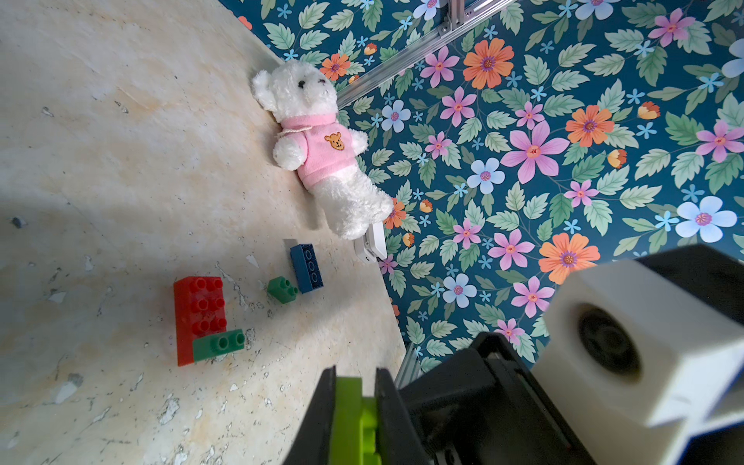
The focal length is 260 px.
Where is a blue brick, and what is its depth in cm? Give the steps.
Location: (303, 254)
Opposite edges: (299, 244), (311, 289)
Size in the image = sqrt((311 - 299)^2 + (289 - 244)^2) = 47 px
Actual size: about 6.2 cm
Distance = focal length * actual size / size in the image = 260 * 6.2 / 47 = 34.3 cm
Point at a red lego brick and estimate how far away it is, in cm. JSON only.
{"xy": [200, 301], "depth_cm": 21.3}
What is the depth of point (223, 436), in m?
0.218
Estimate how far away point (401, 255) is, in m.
0.787
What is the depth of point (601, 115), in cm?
58.9
